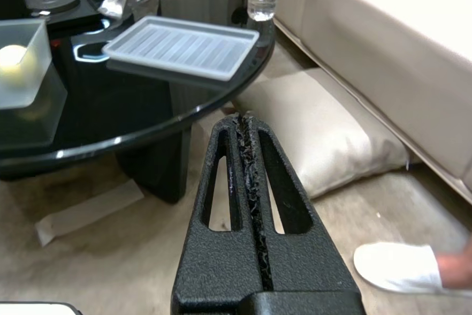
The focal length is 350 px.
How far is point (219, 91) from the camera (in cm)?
58.1
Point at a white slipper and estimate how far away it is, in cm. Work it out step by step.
Position in the image: (397, 265)
Edge pixels: (421, 293), (424, 246)
Span in the image = √((424 - 421)² + (293 - 246)²) = 47 px
True span ≈ 9.8 cm
Depth = focal length × true span / span in the image = 350 × 9.8 / 47 = 73.0 cm
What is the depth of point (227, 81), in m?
0.601
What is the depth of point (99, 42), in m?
0.720
